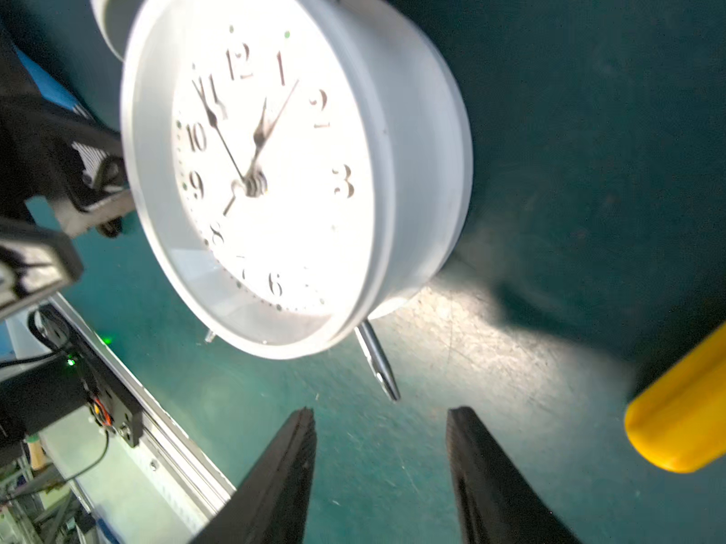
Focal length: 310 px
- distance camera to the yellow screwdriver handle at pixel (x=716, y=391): 0.079m.
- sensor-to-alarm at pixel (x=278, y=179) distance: 0.089m.
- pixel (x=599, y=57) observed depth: 0.079m.
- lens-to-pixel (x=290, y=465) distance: 0.079m.
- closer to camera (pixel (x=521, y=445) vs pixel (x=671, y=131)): Pixel (x=671, y=131).
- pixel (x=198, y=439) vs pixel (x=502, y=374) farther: Pixel (x=198, y=439).
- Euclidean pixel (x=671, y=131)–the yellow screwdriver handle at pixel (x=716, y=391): 0.066m.
